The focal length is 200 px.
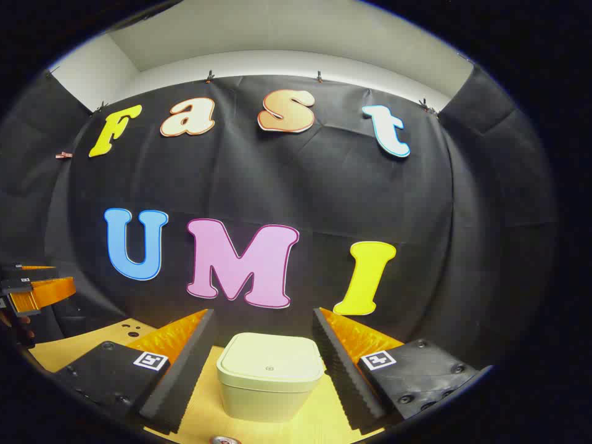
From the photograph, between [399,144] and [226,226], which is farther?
[399,144]

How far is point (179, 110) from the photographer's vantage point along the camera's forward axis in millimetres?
555

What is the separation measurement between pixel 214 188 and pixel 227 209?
0.087 metres

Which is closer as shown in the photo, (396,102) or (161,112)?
(161,112)

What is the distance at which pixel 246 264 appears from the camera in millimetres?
567

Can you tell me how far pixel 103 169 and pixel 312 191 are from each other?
0.817m

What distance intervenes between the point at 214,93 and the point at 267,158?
42.2 centimetres

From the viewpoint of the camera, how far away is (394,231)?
0.590 metres

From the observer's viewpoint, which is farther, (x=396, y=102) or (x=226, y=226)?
(x=396, y=102)

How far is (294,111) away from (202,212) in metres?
0.505

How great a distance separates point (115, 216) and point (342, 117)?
0.925 metres

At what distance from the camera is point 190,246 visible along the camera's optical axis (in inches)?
21.91

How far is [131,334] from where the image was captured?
472mm

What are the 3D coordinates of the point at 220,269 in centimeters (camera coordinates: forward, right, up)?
(56.2, -23.0, -16.6)

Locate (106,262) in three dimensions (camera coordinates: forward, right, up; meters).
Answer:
(0.506, -0.757, -0.183)

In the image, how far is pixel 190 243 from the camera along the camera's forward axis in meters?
0.556

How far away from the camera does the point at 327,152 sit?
59.2 cm

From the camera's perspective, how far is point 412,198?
60.1 centimetres

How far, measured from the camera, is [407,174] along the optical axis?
60.6cm

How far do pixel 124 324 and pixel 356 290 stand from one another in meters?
1.002

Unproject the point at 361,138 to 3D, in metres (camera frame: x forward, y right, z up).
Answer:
(0.606, 0.236, 0.325)
